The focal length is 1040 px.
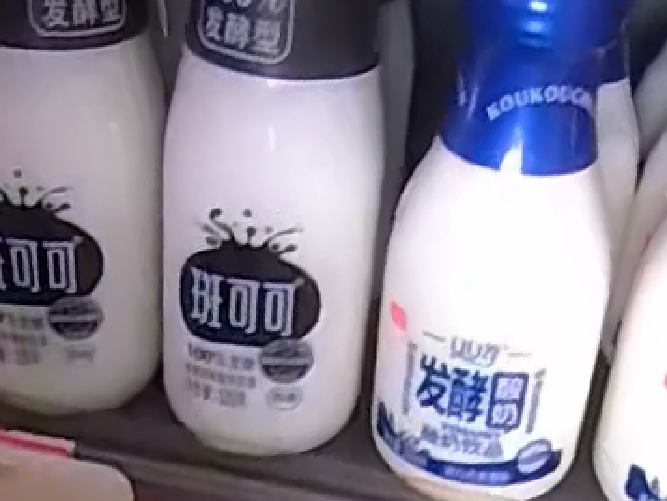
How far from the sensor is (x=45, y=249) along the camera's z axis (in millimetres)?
285

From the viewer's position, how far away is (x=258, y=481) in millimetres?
306

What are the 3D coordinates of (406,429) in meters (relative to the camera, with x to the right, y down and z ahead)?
(0.020, 0.050, 0.291)

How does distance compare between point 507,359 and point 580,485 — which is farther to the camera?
point 580,485

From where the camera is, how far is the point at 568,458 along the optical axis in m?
0.298

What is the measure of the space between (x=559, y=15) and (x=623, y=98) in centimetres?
8.2

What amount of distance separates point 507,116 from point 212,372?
10.9 cm

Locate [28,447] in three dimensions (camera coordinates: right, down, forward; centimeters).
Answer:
(-9.0, 5.8, 31.4)

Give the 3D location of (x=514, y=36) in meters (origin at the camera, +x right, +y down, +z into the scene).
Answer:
(0.042, -0.050, 0.241)

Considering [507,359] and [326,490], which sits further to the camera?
[326,490]

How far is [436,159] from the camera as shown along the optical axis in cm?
27.1

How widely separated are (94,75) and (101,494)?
0.123 meters

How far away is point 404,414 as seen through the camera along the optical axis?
28.9cm

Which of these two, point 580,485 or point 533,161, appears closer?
point 533,161

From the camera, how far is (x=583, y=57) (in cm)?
24.5

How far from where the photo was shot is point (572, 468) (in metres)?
0.302

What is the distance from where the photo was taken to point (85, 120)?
312mm

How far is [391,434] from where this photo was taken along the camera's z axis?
299 mm

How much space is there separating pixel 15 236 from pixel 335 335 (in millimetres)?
92

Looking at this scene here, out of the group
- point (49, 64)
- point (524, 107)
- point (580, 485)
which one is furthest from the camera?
point (580, 485)

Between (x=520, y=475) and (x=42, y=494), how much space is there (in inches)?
5.61

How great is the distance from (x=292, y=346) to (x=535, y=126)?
0.292 feet

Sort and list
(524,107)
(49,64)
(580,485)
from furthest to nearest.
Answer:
1. (580,485)
2. (49,64)
3. (524,107)
